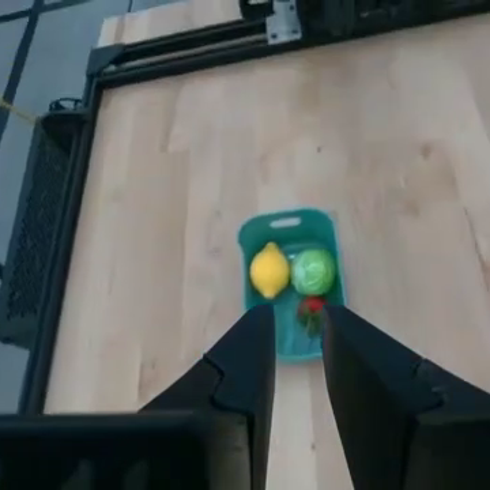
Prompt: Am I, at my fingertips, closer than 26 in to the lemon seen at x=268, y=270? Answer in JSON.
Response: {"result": true}

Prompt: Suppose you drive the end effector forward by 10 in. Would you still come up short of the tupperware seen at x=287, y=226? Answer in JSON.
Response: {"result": true}

